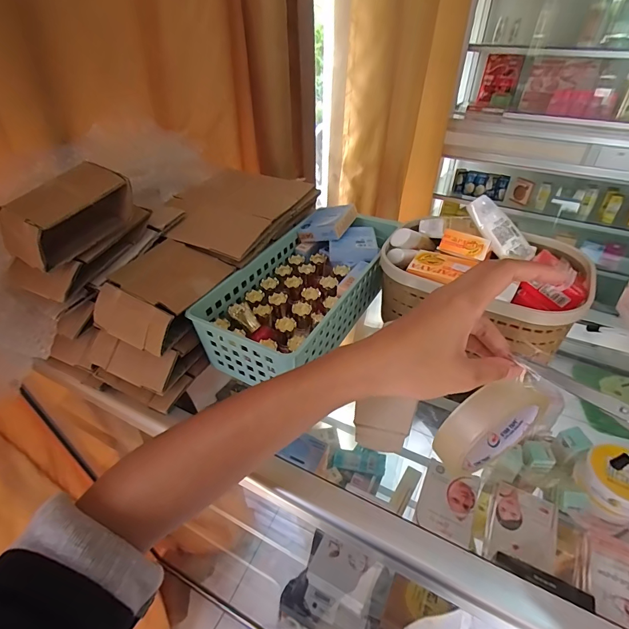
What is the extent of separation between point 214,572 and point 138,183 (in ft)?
3.807

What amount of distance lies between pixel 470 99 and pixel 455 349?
1.859m

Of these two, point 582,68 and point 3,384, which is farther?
point 582,68

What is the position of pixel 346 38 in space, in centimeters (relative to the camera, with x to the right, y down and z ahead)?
(7.5, -64.1, 85.8)

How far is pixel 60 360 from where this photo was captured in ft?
1.353

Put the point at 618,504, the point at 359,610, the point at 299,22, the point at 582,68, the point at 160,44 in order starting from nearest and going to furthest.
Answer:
the point at 618,504 < the point at 160,44 < the point at 299,22 < the point at 359,610 < the point at 582,68

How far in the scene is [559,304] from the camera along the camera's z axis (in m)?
0.378

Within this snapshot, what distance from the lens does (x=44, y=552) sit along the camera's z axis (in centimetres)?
21.1

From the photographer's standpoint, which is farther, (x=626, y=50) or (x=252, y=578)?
(x=626, y=50)

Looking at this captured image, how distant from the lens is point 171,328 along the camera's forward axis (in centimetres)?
36.6

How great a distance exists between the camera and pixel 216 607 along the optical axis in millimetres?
1097

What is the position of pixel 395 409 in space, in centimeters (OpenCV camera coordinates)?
(7.1, 8.2, 32.2)

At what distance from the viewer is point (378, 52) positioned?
0.871m

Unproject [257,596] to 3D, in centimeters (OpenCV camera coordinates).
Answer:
(-16.5, 81.9, 107.5)

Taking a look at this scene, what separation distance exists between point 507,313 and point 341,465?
1.770ft

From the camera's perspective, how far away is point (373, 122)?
0.961m

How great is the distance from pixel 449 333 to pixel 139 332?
0.972 ft

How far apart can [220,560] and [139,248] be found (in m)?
1.114

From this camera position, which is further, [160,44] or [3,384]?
[160,44]

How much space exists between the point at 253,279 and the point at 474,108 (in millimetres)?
1614

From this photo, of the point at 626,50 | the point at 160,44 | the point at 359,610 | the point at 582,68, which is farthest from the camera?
the point at 582,68

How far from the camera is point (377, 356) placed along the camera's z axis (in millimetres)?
237

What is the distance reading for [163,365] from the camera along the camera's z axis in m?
0.374
